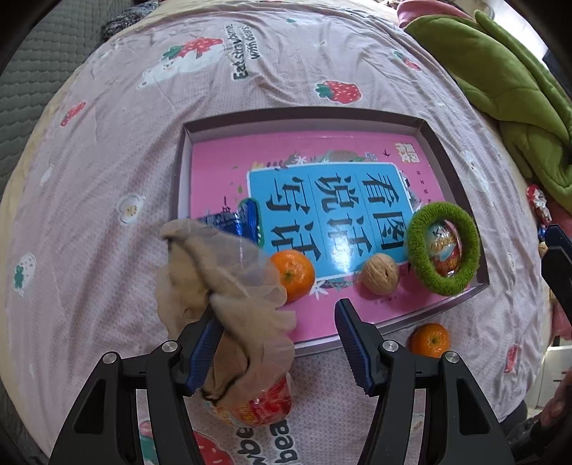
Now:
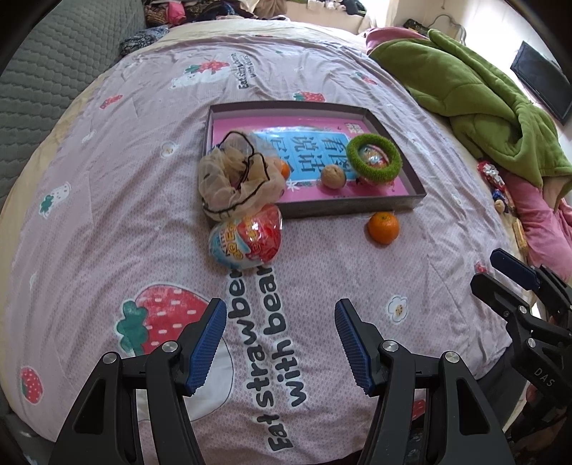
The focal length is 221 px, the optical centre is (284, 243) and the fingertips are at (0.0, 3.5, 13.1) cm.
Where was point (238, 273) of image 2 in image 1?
[248, 430]
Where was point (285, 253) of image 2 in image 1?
[302, 395]
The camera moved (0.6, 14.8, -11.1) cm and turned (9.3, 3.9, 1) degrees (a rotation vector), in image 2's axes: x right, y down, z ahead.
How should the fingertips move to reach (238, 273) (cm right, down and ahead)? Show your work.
In image 1: (248, 430)
Lens distortion: too large to triangulate
Depth: about 23.4 cm
Right of the camera = (x - centre x) * depth / focal length = (238 - 284) * 23.4 / 221 = -4.9 cm
Down from the camera = (y - centre y) * depth / focal length = (273 - 243) * 23.4 / 221 = 3.2 cm
Offset = (right, down, depth) - fingertips = (-4.9, 3.2, 23.4) - (0.0, 3.5, 13.1) = (-4.9, -0.3, 10.3) cm
Is that point where the fingertips would close? no
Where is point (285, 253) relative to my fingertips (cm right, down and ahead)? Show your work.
In image 1: (302, 395)
Lens distortion: too large to triangulate
Depth: about 25.2 cm
Right of the camera = (x - centre x) * depth / focal length = (285 - 284) * 25.2 / 221 = 0.1 cm
Down from the camera = (y - centre y) * depth / focal length = (253 - 243) * 25.2 / 221 = 1.1 cm
Offset = (right, down, depth) - fingertips = (0.1, 1.1, 25.2) - (0.0, 3.5, 13.1) = (0.1, -2.4, 12.1) cm
Is that point where the fingertips would close? no
